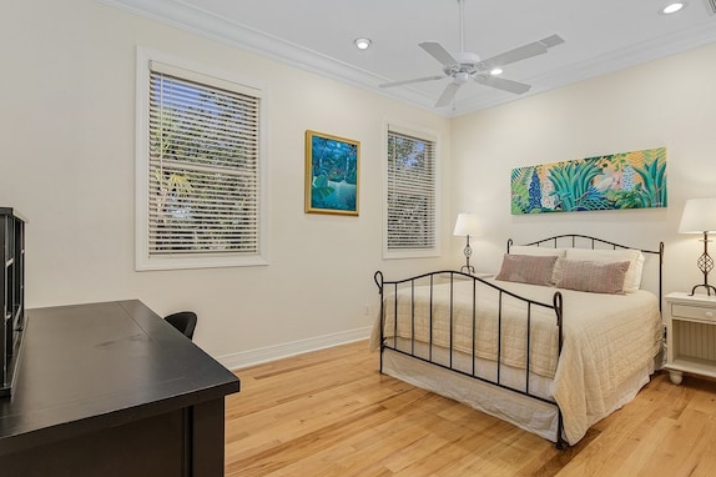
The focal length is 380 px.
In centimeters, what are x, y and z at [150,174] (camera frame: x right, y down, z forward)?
(-156, -48, 292)

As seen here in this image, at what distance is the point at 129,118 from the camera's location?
283cm

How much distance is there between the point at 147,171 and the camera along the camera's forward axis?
9.52ft

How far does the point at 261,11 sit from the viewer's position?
3024mm

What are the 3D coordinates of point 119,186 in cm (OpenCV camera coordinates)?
(-171, -37, 279)

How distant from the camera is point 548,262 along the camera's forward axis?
3492 mm

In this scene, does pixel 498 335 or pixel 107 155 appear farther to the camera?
pixel 107 155

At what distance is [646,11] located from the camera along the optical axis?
2.95 m

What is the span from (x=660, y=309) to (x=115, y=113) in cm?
472

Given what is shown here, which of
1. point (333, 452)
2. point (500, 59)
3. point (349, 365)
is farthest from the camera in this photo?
point (349, 365)

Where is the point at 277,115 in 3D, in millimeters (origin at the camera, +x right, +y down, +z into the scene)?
(-744, -1137, 3580)

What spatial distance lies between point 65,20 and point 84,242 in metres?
1.49

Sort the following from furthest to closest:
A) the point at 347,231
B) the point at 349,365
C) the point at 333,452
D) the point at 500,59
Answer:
the point at 347,231
the point at 349,365
the point at 500,59
the point at 333,452

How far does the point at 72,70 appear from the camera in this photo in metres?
2.63

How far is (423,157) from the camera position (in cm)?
500

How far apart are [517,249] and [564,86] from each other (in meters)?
1.81

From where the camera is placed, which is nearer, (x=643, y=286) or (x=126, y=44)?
(x=126, y=44)

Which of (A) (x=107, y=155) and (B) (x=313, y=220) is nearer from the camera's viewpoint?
(A) (x=107, y=155)

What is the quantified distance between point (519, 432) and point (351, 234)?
98.0 inches

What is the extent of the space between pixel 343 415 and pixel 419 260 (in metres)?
2.69

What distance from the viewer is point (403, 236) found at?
15.6 feet

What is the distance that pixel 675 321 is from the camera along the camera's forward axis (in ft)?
9.96

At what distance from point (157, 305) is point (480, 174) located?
387cm
